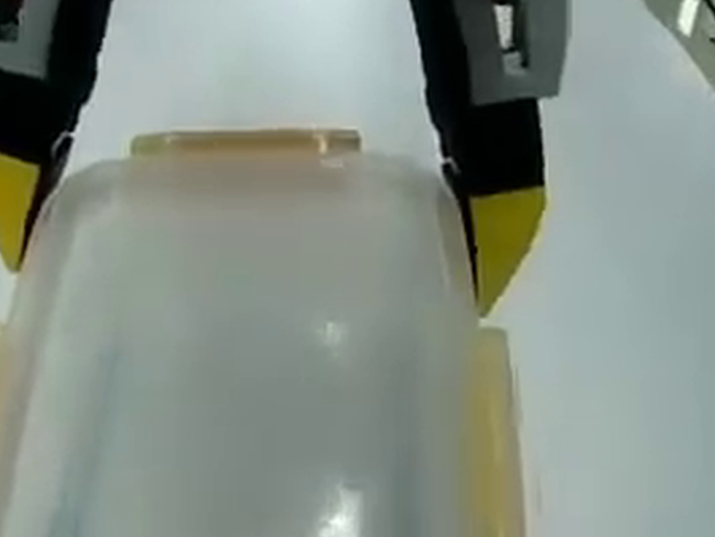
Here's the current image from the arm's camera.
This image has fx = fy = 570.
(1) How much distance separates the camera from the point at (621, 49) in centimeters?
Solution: 35.7cm
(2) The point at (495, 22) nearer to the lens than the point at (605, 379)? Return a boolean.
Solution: true
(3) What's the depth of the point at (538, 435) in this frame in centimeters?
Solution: 18.1cm
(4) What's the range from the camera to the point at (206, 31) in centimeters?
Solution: 32.3cm
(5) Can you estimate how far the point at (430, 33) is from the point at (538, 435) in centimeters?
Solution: 12.9cm
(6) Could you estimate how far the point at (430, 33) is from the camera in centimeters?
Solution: 11.8cm
